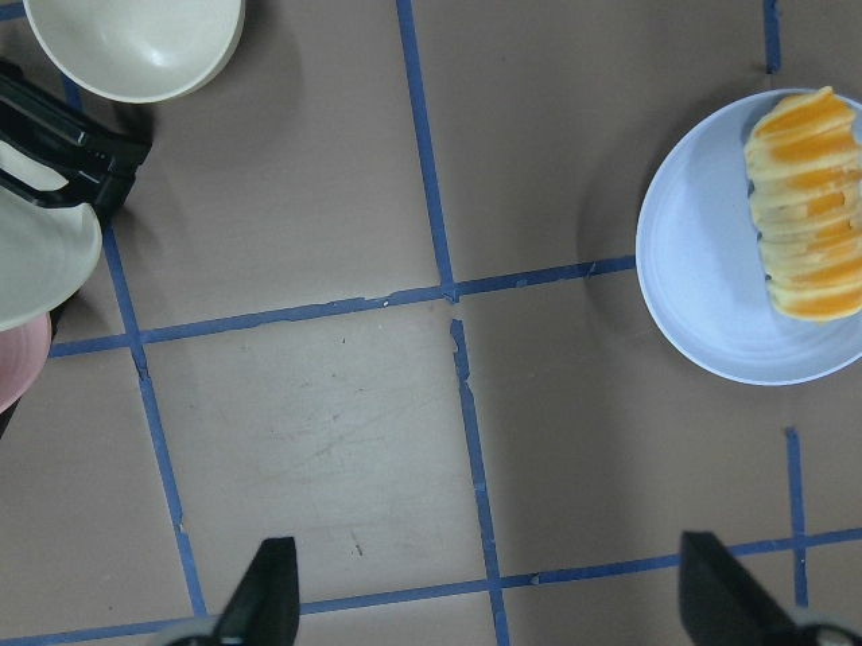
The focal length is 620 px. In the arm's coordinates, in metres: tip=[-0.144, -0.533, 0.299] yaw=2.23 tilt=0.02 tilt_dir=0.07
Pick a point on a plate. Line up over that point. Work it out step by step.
Plate: at (702, 275)
Going straight down, the gripper lands at: (459, 347)
Offset right in the picture ≈ 0.175 m
Offset up in the picture ≈ 0.050 m
Picture right, in the arm's axes = (cos(yaw), sin(yaw)) = (cos(2.23), sin(2.23)) = (-0.612, 0.790)
Picture up, in the arm's axes = (-sin(yaw), cos(yaw)) = (-0.790, -0.612)
Move = offset right × picture right + offset up × picture up = 0.175 × (-0.612, 0.790) + 0.050 × (-0.790, -0.612) = (-0.147, 0.108) m
Goal = tip + move = (-0.144, -0.533) + (-0.147, 0.108) = (-0.291, -0.425) m
Distance to move = √((-0.147)² + 0.108²) = 0.182 m
Lined up before the move (within 0.02 m)? 0.182 ≥ 0.02, so no
